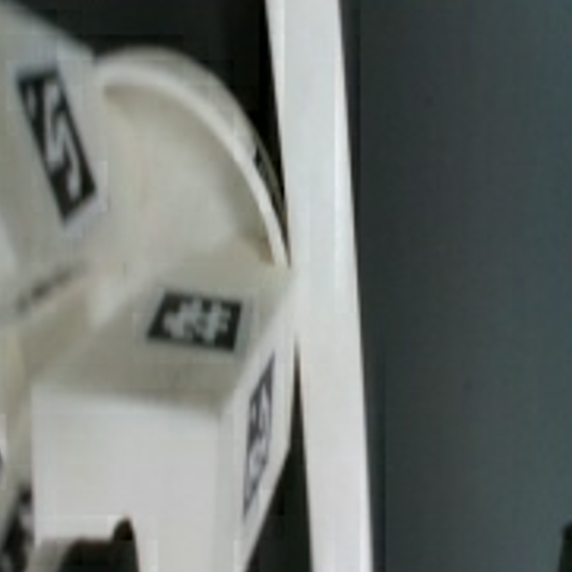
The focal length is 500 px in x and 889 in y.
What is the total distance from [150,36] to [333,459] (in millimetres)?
102

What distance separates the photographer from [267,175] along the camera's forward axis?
16.4 cm

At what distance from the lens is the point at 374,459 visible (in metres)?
0.201

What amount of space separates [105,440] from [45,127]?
4.6cm

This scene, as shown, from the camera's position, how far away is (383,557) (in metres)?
0.208

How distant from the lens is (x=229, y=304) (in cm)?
13.2

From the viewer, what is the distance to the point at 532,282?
18.8 centimetres

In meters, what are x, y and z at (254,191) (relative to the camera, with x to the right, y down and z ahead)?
(-0.010, -0.016, 0.152)

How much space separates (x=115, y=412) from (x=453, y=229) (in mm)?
132

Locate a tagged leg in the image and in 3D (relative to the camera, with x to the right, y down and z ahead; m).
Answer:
[178,387], at (-0.022, 0.012, 0.102)

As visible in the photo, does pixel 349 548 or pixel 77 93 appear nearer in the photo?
pixel 77 93

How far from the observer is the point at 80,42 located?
17.6cm

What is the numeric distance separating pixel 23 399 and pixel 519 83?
0.183 meters

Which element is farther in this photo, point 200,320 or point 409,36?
point 409,36

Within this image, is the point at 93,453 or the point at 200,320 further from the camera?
the point at 200,320

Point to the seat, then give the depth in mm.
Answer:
(153, 124), 164 mm

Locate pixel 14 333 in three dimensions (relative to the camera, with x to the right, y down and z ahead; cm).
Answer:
(-9.2, 0.9, 17.6)

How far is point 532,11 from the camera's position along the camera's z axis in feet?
0.564

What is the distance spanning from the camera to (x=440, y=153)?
0.180 m
